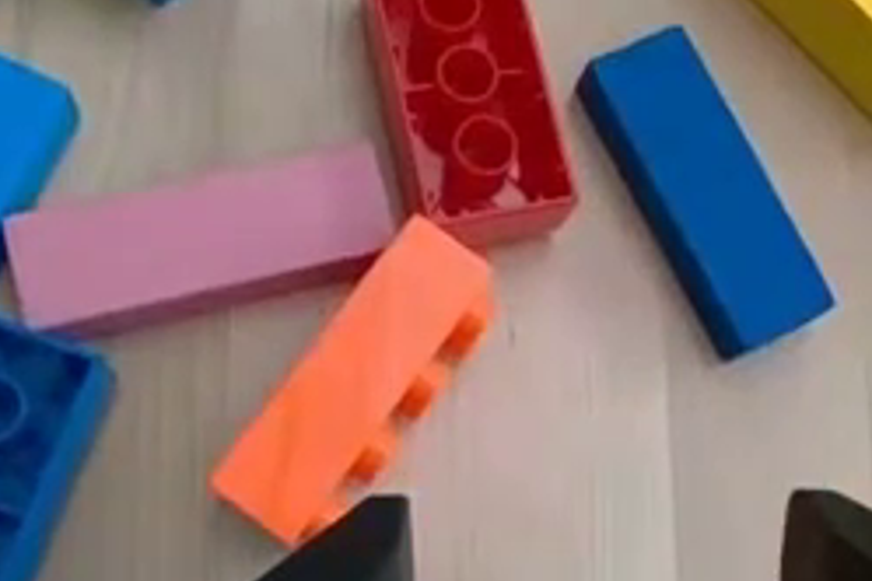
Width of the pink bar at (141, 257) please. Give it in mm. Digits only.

25

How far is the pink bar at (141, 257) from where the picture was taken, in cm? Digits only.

22.3

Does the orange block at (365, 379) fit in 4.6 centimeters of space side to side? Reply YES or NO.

YES

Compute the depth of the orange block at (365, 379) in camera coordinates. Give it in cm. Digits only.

20.7

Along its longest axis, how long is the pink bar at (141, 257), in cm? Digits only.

7.4

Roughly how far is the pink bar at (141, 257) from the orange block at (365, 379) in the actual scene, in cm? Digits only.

5.4

